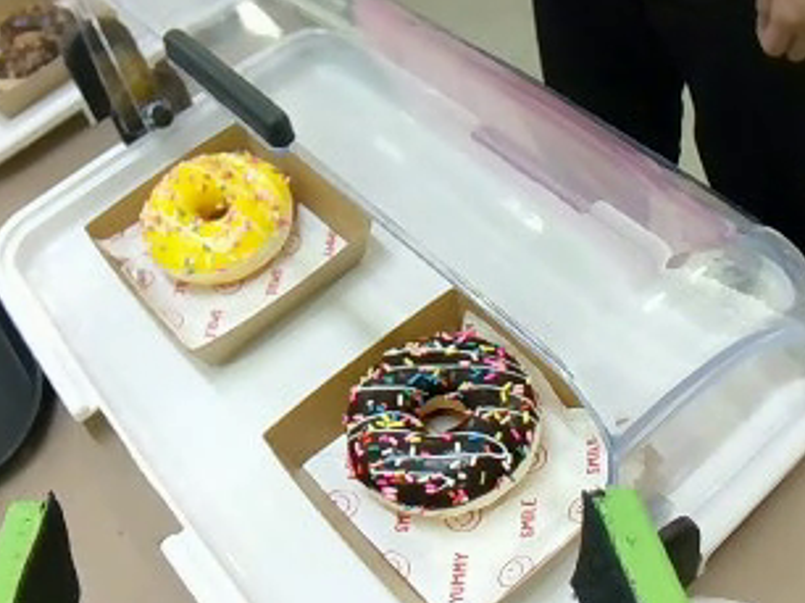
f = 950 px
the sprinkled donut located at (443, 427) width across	9.7 centimetres
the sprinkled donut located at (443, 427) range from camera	43.7 centimetres
